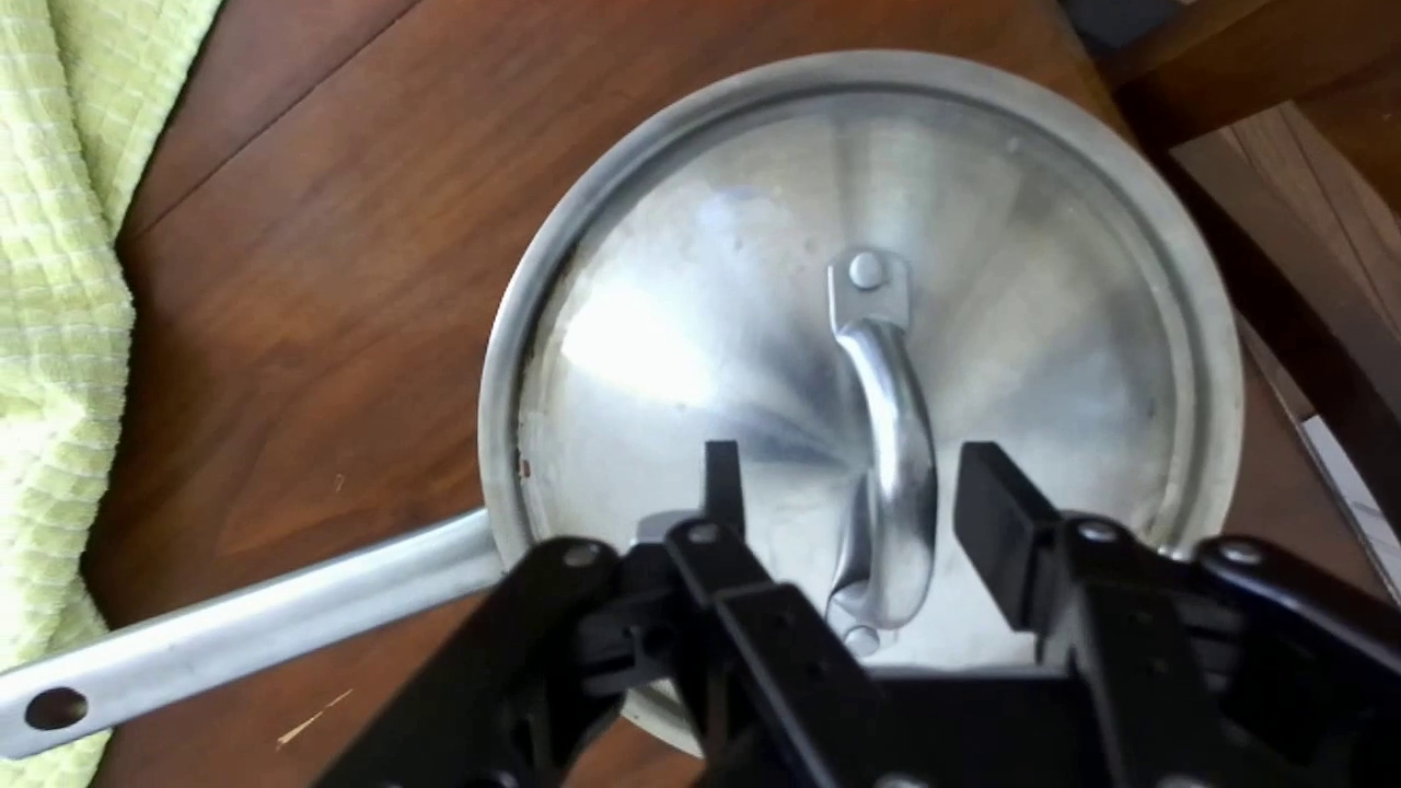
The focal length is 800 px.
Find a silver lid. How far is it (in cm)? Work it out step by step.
Pixel: (872, 261)
Endpoints: (528, 252), (1238, 451)
Span in the image = √((1238 − 528)² + (451 − 252)²) = 737 px
Actual span ≈ 18.0 cm
Distance from the camera = focal length × actual span ÷ span in the image = 800 × 18.0 ÷ 737 = 19.5 cm
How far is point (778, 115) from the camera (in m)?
0.19
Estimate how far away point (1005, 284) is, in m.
0.19
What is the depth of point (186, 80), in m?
0.28
